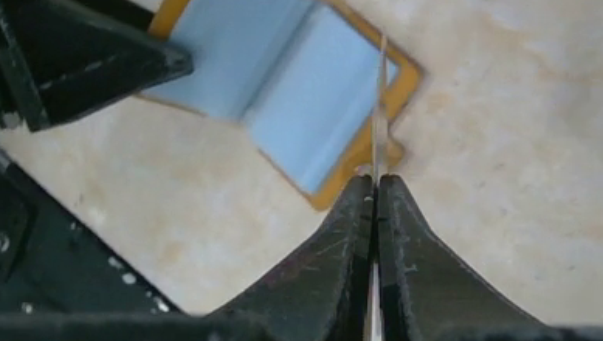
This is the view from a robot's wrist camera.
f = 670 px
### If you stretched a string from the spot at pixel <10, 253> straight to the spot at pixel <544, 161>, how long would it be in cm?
40.8

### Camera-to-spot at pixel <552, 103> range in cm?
32.2

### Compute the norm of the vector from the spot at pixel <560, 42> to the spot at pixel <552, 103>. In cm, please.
3.1

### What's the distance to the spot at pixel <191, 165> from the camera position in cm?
45.5

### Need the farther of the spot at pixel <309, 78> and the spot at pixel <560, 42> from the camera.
spot at pixel <309, 78>

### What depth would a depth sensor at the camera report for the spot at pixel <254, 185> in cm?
42.9

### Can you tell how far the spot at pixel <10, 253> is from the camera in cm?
54.6

